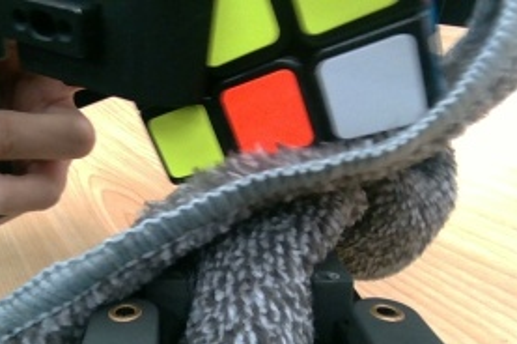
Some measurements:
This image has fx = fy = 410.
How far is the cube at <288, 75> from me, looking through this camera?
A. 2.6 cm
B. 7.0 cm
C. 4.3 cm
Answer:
B. 7.0 cm
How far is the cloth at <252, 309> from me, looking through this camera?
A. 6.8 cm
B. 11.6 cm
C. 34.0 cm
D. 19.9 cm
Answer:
A. 6.8 cm
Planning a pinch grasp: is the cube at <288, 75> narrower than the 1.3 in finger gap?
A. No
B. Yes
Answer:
B. Yes
